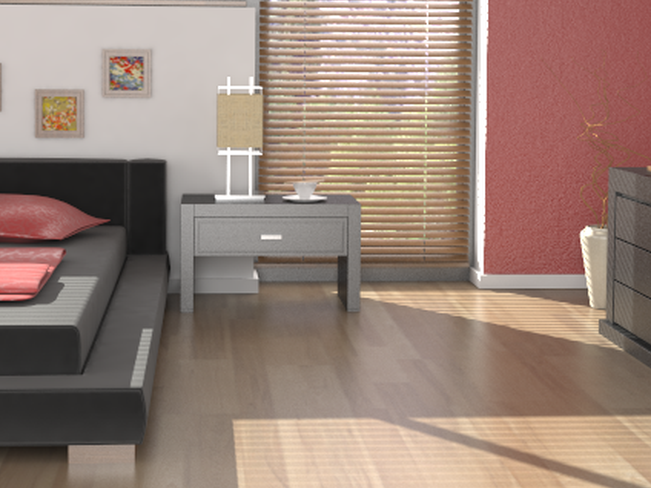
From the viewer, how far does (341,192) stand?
238 inches

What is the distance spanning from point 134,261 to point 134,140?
0.58 meters

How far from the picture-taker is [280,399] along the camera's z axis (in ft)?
13.0

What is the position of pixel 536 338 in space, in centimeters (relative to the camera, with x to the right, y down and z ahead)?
(75, 33, 489)

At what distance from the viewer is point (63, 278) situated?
4142 mm

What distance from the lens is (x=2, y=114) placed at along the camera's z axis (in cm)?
558

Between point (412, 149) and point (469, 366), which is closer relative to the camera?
point (469, 366)

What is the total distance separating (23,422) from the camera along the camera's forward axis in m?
3.27

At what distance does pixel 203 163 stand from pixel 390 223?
0.95m

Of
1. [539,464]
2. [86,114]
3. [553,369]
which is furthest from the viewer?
[86,114]

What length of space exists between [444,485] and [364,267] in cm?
295

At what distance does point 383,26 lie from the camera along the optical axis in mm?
5961

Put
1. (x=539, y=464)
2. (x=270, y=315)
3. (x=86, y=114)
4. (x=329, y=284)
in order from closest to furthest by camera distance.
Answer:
(x=539, y=464) → (x=270, y=315) → (x=86, y=114) → (x=329, y=284)

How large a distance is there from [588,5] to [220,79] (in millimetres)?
1623

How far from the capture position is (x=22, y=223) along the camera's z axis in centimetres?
490

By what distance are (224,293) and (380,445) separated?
2314 millimetres

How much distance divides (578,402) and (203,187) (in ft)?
7.29

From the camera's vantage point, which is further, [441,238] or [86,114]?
[441,238]

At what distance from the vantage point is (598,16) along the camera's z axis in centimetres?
584

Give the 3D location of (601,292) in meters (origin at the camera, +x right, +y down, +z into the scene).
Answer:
(1.09, 0.19, 5.45)

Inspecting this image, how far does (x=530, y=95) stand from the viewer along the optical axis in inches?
231

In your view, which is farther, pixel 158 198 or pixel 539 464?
pixel 158 198

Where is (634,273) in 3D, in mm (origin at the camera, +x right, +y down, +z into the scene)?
(1043, 98, 4637)
